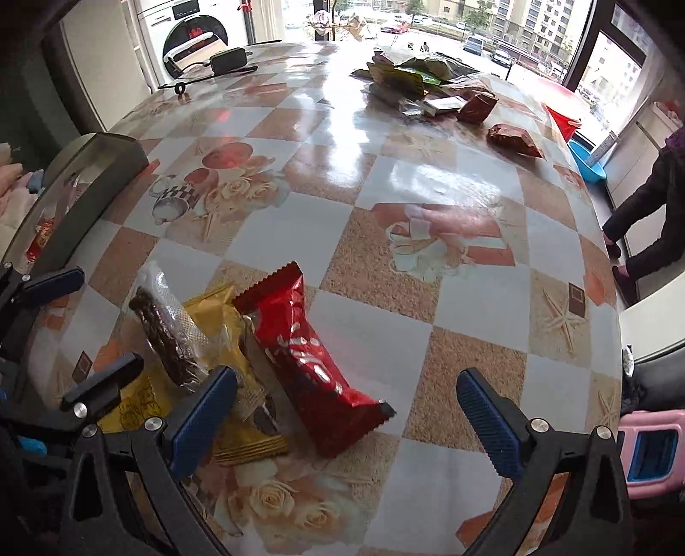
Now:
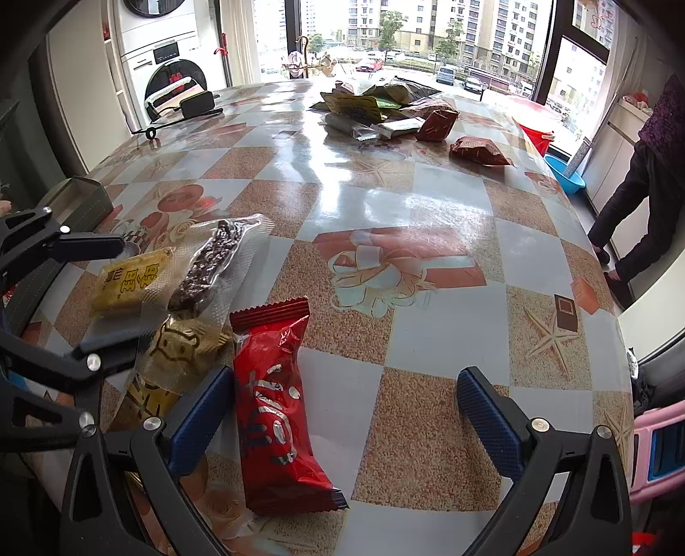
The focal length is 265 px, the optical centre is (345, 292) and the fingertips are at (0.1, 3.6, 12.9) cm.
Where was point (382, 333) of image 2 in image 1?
[431, 297]
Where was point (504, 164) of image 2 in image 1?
[536, 156]
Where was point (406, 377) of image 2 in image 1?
[450, 336]
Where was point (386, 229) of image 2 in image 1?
[434, 205]
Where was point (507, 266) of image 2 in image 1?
[532, 251]
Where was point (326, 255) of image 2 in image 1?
[383, 223]
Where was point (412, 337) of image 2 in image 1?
[456, 303]
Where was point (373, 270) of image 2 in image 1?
[425, 242]
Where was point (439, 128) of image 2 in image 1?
[479, 112]
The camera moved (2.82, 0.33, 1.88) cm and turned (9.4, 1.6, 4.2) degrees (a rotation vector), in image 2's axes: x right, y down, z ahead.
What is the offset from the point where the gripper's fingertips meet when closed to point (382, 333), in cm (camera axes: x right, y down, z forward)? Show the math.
Match in image 1: (431, 297)
Lens distortion: too large to triangulate
Depth by eye ≈ 12.3 cm
Right of the camera = (x - centre x) · depth / focal length = (382 - 345) · 12.3 / 265 = 1.7 cm
Down from the camera = (y - centre y) · depth / focal length = (333 - 292) · 12.3 / 265 = 1.9 cm
From the fingertips = (right, down, depth) - fingertips = (1.7, 1.9, 12.3) - (0.1, 3.6, 12.9) = (1.6, -1.7, -0.6) cm
Between the fingers? no
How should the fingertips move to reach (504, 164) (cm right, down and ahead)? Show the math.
Match in image 1: (536, 156)
Lens distortion: too large to triangulate
Depth by eye ≈ 20.1 cm
Right of the camera ≈ 15.5 cm
Down from the camera ≈ -12.4 cm
From the fingertips = (right, down, depth) - fingertips = (15.5, -12.4, 20.1) - (0.1, 3.6, 12.9) = (15.4, -16.0, 7.2) cm
Between the fingers? no
